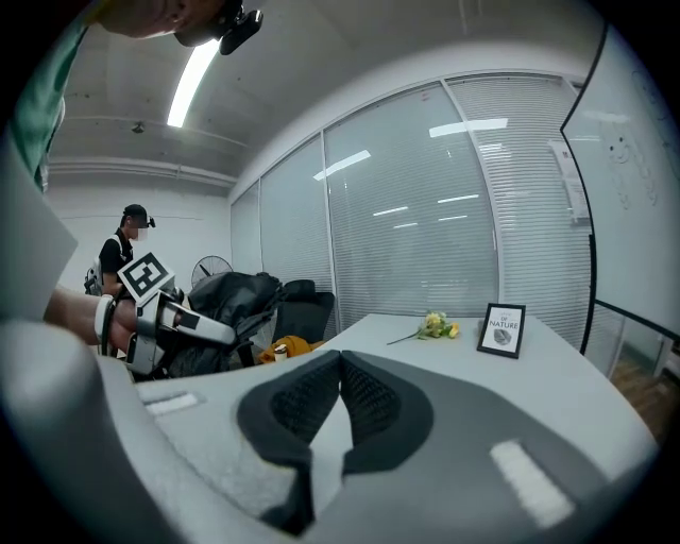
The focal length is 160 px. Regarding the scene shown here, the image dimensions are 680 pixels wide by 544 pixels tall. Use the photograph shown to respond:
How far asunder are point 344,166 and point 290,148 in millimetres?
850

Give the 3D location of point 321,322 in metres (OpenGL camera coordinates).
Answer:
(-0.146, -0.380, -1.161)

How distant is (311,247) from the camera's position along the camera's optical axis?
4.564 feet

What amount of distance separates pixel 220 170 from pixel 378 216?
3112 millimetres

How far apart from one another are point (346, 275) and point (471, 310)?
2.803 ft

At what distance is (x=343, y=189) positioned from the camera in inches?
46.21

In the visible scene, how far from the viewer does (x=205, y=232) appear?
2.201m

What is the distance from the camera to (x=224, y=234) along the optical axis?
2.427m

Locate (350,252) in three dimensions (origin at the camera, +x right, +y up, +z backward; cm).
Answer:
(6.7, 14.3, -118.0)

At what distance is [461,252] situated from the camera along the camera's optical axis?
2.544 feet

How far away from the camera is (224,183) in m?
2.228

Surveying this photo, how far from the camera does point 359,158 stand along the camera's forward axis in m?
1.077

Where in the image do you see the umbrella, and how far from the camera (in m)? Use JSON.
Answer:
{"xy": [230, 298], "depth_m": 0.209}

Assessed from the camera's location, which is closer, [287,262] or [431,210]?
[431,210]

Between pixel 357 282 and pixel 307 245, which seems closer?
pixel 357 282

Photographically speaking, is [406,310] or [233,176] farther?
[233,176]

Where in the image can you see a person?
(123, 255)

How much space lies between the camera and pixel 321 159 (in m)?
1.281

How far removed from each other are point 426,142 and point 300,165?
3.896 ft
